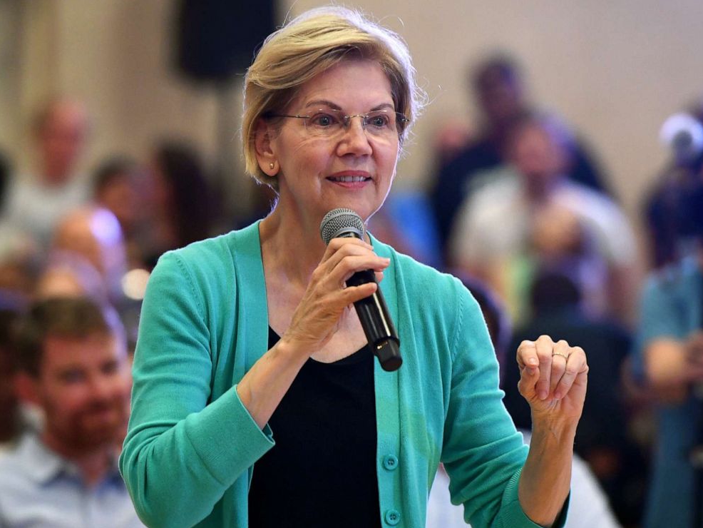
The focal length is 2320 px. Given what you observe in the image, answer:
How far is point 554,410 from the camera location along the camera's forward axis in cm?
375

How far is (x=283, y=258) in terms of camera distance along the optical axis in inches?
163

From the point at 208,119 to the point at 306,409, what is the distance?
13142 millimetres

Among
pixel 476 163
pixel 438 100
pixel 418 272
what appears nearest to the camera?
pixel 418 272

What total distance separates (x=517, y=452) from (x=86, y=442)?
2777 millimetres

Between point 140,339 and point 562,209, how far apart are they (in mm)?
7672

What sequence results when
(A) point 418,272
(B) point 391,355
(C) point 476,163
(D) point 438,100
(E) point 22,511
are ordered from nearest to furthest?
(B) point 391,355 → (A) point 418,272 → (E) point 22,511 → (C) point 476,163 → (D) point 438,100

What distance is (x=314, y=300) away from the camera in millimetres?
3486

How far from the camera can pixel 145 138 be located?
1711cm

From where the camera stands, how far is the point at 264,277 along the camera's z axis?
13.3ft

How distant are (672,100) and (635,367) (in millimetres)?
7824

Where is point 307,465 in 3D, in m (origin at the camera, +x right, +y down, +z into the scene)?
(-0.07, 0.33, 3.79)

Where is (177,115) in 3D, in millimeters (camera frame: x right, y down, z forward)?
(-1271, -1088, 17000)

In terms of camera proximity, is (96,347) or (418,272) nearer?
(418,272)

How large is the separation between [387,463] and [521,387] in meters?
0.29

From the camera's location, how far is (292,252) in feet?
13.6

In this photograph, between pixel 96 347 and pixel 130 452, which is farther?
pixel 96 347

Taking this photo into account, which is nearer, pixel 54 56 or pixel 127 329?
pixel 127 329

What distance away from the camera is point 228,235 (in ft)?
13.6

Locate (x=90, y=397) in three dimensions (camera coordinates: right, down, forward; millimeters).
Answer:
(-736, 376, 6559)

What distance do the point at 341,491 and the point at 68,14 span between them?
1347 centimetres

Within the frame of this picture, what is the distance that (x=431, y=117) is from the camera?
53.7 ft

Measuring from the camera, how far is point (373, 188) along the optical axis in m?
3.91
